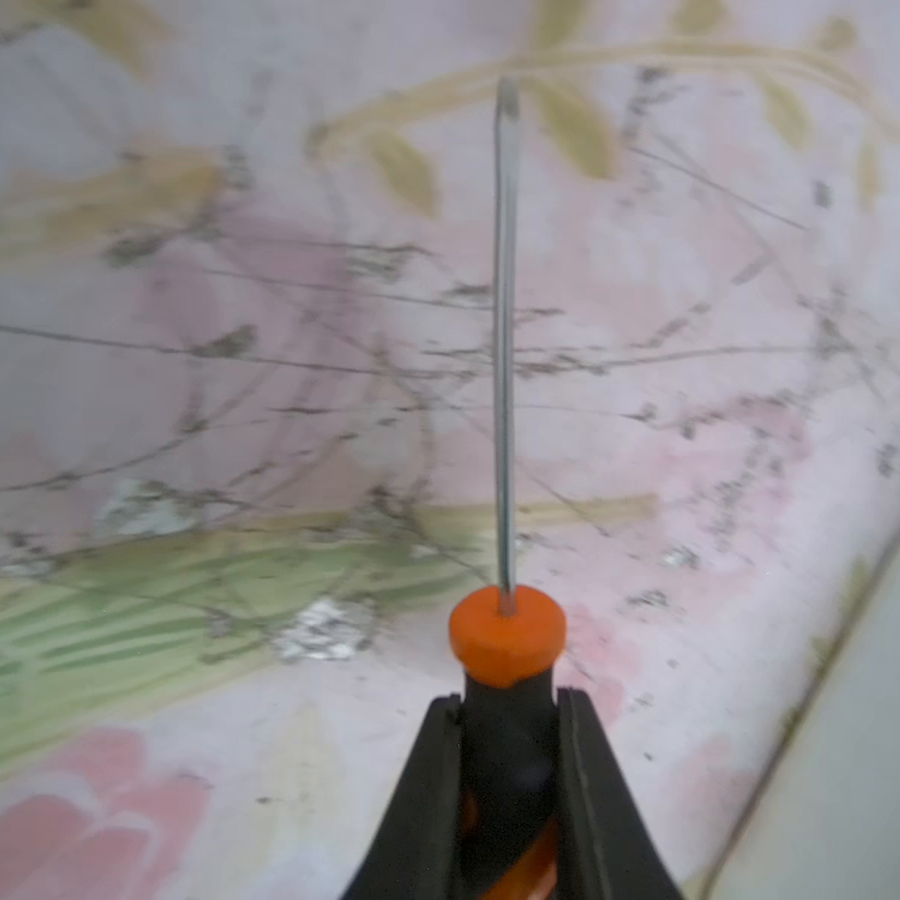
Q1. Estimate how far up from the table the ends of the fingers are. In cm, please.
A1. about 5.8 centimeters

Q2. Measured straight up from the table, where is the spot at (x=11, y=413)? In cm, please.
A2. about 0.0 centimeters

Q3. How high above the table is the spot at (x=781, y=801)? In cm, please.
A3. about 1.6 centimeters

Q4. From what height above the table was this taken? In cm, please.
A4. about 13.6 centimeters

